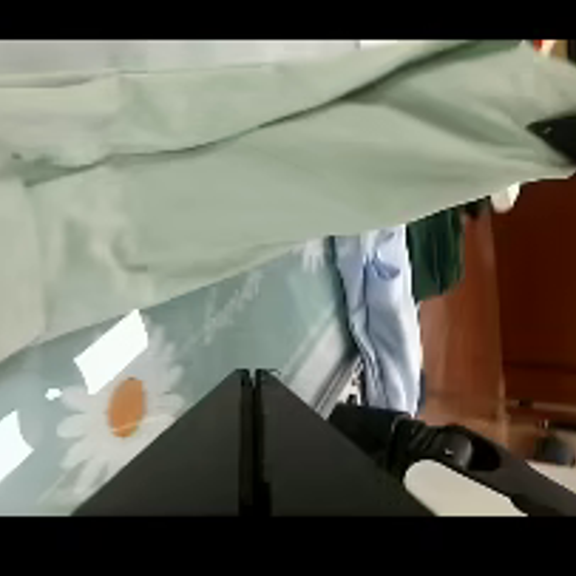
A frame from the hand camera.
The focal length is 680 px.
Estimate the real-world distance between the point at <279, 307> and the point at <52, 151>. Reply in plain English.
About 29.1 centimeters apart.
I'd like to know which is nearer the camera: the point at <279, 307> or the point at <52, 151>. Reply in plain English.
The point at <52, 151>, it seems.
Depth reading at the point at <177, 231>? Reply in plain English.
Somewhere near 45.9 centimeters.
